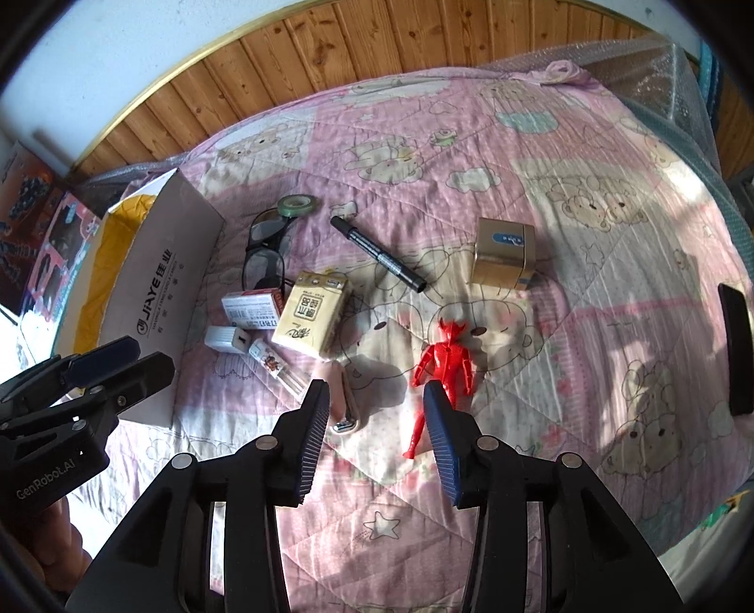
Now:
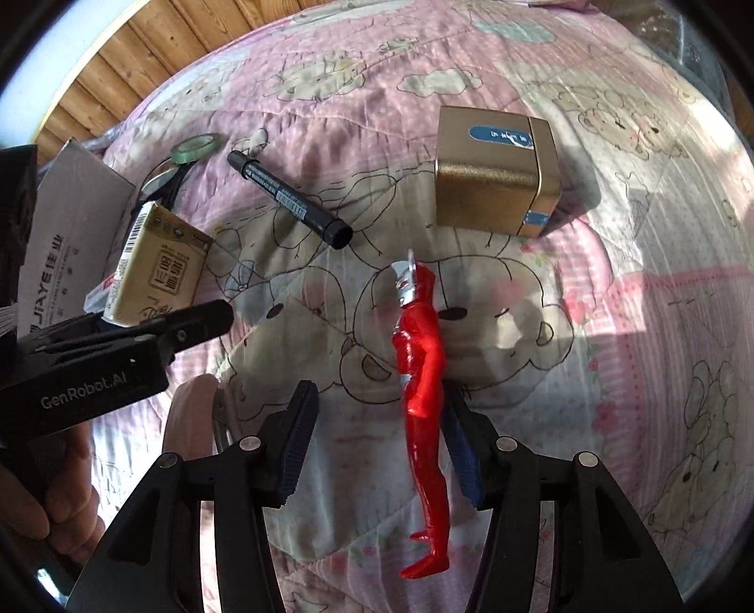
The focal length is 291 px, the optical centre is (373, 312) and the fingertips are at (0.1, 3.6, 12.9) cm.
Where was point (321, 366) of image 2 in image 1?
[408, 357]
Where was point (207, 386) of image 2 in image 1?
[337, 367]
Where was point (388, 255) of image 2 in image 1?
[446, 298]
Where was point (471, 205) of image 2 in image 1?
[490, 274]
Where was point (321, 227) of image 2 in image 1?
[410, 281]
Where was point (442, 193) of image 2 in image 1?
[476, 268]
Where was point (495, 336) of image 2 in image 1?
[499, 342]
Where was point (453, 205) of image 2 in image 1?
[481, 274]
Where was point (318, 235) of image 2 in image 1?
[407, 284]
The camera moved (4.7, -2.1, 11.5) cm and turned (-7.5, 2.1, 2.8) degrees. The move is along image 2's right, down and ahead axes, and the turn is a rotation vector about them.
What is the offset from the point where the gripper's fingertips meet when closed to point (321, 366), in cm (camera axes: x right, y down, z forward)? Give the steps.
Same point in image 1: (408, 357)
Lens distortion: small
With the camera's turn undone = (408, 357) rotated by (7.5, -2.1, -2.8) degrees = (398, 317)
Shift in x = 398 - 321 = 77 px
Pixels from centre = 398 - 373 = 25 px
Depth = (focal length * move right - pixels from centre * move ahead) / shift = (291 * 4.7 - 25 * 11.5) / 77 = (1367.7 - 287.5) / 77 = 1080.2 / 77 = 14.0 cm
Right of the camera = (x - centre x) * depth / focal length = (321 - 373) * 14.0 / 291 = -2.5 cm
Down from the camera = (y - centre y) * depth / focal length = (366 - 312) * 14.0 / 291 = 2.6 cm
Offset = (right, down, depth) - fingertips = (-2.5, 2.6, 14.0) - (0.1, 3.6, 12.9) = (-2.6, -1.0, 1.1) cm
Between the fingers? maybe
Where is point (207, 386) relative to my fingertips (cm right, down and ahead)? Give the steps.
Same point in image 1: (337, 367)
Lens distortion: too large to triangulate
Depth: about 12.6 cm
Right of the camera: about -8.4 cm
Down from the camera: about 3.7 cm
Offset = (right, down, depth) - fingertips = (-8.4, 3.7, 12.6) - (0.1, 3.6, 12.9) = (-8.5, 0.1, -0.3) cm
Between the fingers? no
